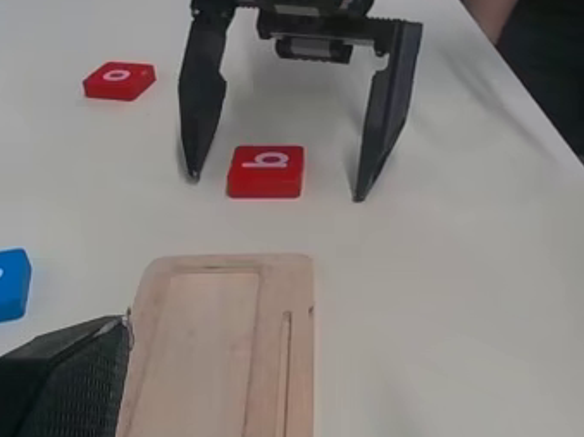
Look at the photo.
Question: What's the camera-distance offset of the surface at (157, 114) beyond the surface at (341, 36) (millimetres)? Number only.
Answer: 57

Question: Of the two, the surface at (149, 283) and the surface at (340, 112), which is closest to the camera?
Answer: surface at (149, 283)

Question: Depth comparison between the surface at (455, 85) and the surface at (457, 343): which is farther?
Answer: surface at (455, 85)

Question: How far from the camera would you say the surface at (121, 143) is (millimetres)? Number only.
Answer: 339

